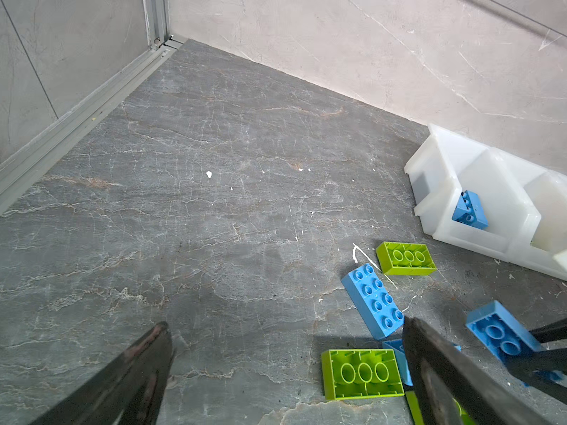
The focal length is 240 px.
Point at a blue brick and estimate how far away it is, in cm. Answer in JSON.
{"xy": [380, 312], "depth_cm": 23.8}
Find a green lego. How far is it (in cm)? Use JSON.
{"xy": [360, 374], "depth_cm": 20.5}
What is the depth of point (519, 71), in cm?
50.8
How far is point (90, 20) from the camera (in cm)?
35.5
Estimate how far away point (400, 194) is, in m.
0.39
